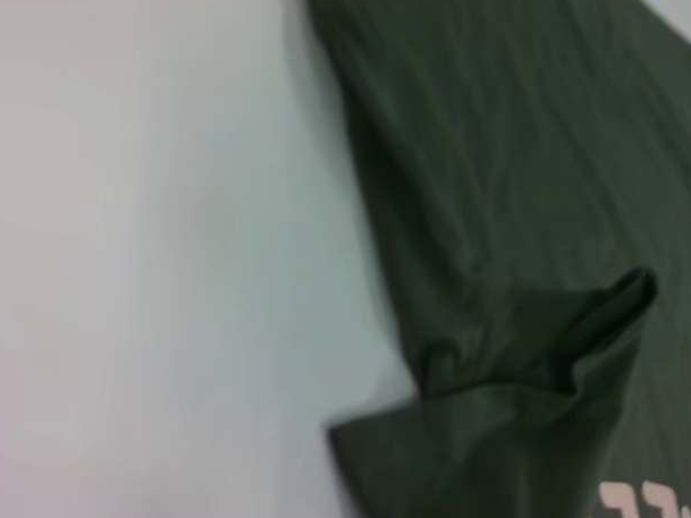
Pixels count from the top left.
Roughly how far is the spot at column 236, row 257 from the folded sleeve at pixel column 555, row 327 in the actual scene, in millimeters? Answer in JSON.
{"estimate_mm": 180}
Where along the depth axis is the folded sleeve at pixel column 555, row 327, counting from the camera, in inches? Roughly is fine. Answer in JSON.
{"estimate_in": 14}
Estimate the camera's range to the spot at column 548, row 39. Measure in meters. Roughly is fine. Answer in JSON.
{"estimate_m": 0.48}
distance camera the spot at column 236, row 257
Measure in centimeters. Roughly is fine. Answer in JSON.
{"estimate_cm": 24}
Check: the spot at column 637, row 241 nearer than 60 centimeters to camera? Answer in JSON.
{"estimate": true}
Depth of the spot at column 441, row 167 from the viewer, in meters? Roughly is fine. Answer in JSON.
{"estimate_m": 0.34}
